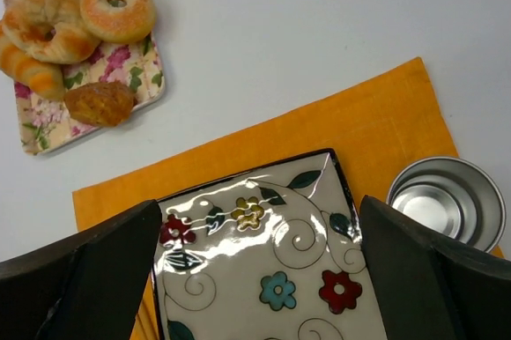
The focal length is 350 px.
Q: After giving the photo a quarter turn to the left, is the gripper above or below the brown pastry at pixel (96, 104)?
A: Above.
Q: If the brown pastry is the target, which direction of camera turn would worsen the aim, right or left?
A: Right.
